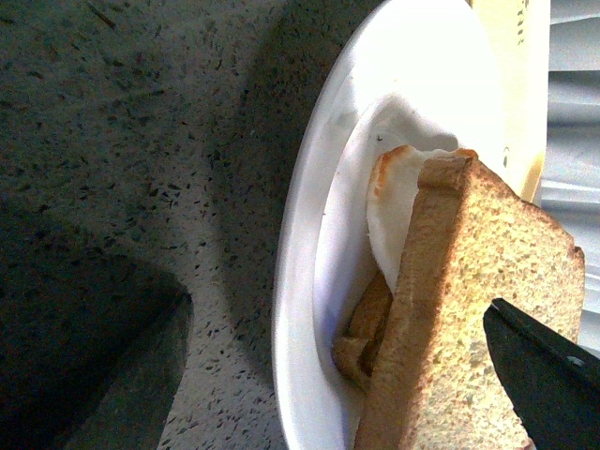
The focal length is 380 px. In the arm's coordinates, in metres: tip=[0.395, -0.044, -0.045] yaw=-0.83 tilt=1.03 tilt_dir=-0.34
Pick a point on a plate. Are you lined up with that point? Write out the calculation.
Plate: pixel (310, 234)
Going straight down, the gripper lands at: (250, 291)
Error right in the picture ≈ -0.009 m (as if seen from straight overhead; perspective puts the point's pixel right of the landing spot)
Error up in the picture ≈ 0.022 m
Picture right, in the arm's axes = (cos(yaw), sin(yaw)) = (cos(-0.83), sin(-0.83)) = (0.675, -0.738)
Picture up, in the arm's axes = (-sin(yaw), cos(yaw)) = (0.738, 0.675)
Move = error right * picture right + error up * picture up = -0.009 * (0.675, -0.738) + 0.022 * (0.738, 0.675) = (0.010, 0.021) m
New position = tip + move = (0.395, -0.044) + (0.010, 0.021) = (0.405, -0.023) m
Distance to move = sqrt(0.010^2 + 0.021^2) = 0.023 m
Lined up (within 0.02 m)? 0.023 >= 0.02, so no
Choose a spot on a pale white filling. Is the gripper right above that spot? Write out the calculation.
Pale white filling: pixel (394, 207)
Going straight down, the gripper lands at: (250, 291)
Error right in the picture ≈ 0.058 m
Error up in the picture ≈ 0.026 m
Picture right, in the arm's axes = (cos(yaw), sin(yaw)) = (cos(-0.83), sin(-0.83)) = (0.675, -0.738)
Picture up, in the arm's axes = (-sin(yaw), cos(yaw)) = (0.738, 0.675)
Move = error right * picture right + error up * picture up = 0.058 * (0.675, -0.738) + 0.026 * (0.738, 0.675) = (0.058, -0.025) m
New position = tip + move = (0.395, -0.044) + (0.058, -0.025) = (0.453, -0.069) m
Distance to move = sqrt(0.058^2 + (-0.025)^2) = 0.063 m
Lined up (within 0.02 m)? 0.063 >= 0.02, so no
